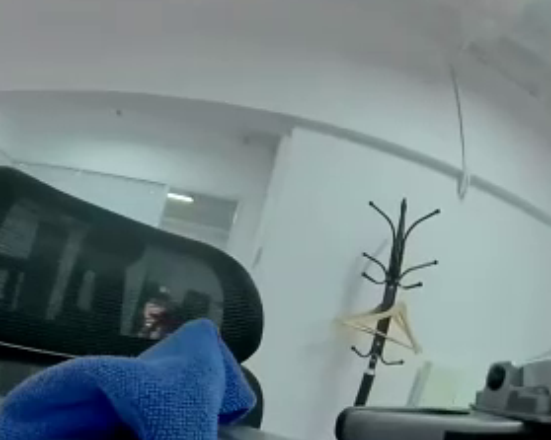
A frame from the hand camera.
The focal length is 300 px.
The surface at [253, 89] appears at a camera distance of 171.0 cm.
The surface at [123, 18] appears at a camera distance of 178.0 cm.
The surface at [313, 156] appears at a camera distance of 168.6 cm.
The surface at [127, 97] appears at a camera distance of 165.5 cm.
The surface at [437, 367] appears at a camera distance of 142.5 cm.
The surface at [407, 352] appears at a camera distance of 145.4 cm.
